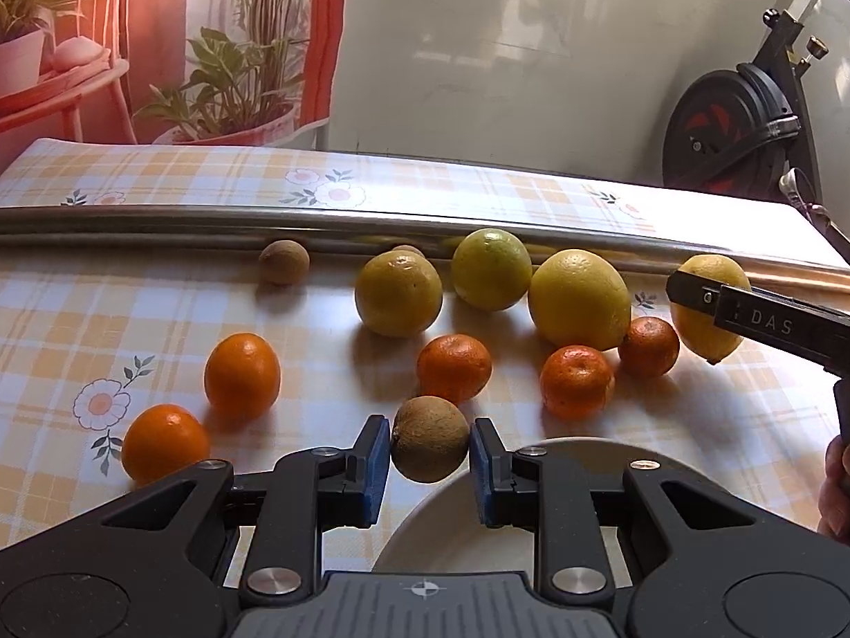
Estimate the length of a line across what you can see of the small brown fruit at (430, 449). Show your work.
Real size ≈ 2.6 cm
Edge pixels: (430, 396), (430, 483)
Size in pixels = 483 - 396 = 87 px
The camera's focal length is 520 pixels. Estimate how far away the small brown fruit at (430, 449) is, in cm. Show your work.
Distance from the camera = focal length * real size / size in pixels = 520 * 2.6 / 87 = 15.5 cm
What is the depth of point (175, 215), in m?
0.290
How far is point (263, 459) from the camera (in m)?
0.215
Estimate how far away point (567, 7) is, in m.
1.195
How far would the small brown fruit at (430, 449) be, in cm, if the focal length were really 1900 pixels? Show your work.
Distance from the camera = focal length * real size / size in pixels = 1900 * 2.6 / 87 = 56.8 cm
